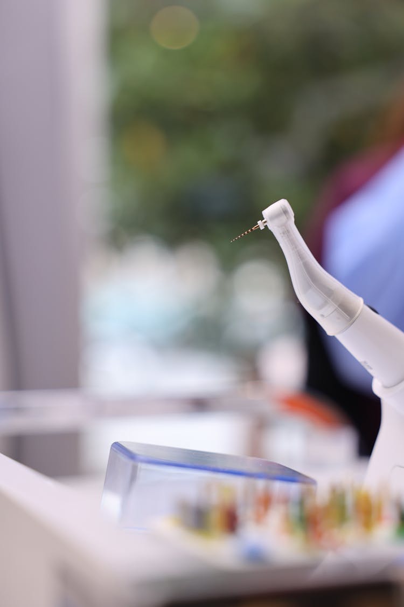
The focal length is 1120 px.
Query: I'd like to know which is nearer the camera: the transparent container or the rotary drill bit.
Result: the transparent container
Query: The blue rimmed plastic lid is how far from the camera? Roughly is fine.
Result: 0.59 meters
